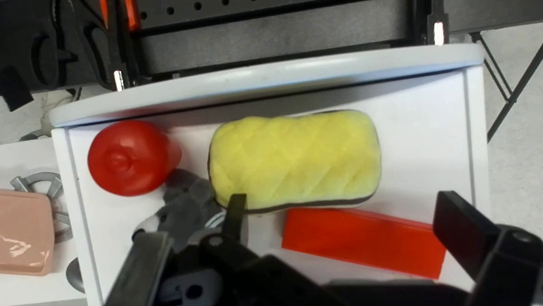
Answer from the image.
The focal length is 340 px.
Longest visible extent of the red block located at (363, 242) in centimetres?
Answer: 9.1 cm
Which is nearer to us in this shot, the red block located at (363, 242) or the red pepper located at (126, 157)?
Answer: the red pepper
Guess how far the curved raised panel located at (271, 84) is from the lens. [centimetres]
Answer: 15.5 cm
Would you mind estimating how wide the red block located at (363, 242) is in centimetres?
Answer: 3.1 cm
